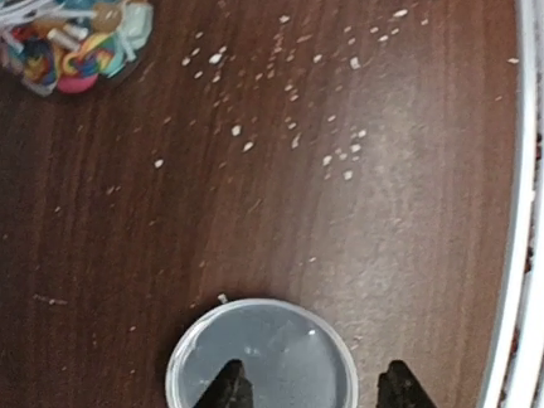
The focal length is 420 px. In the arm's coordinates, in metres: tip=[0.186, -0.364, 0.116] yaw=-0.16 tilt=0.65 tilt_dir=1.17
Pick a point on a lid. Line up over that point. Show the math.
Lid: at (297, 362)
Where the gripper would land: (275, 313)
Error right in the picture: about 0.012 m
Error up in the picture: about -0.025 m
Picture right, in the arm's axes = (cos(yaw), sin(yaw)) = (cos(-0.16), sin(-0.16)) = (0.987, -0.159)
Picture up, in the arm's axes = (-sin(yaw), cos(yaw)) = (0.159, 0.987)
Move = error right * picture right + error up * picture up = 0.012 * (0.987, -0.159) + (-0.025) * (0.159, 0.987) = (0.008, -0.027) m
New position = tip + move = (0.186, -0.364) + (0.008, -0.027) = (0.194, -0.391) m
Length of the move = sqrt(0.008^2 + (-0.027)^2) = 0.028 m
Already lined up (within 0.02 m)? 0.028 >= 0.02, so no
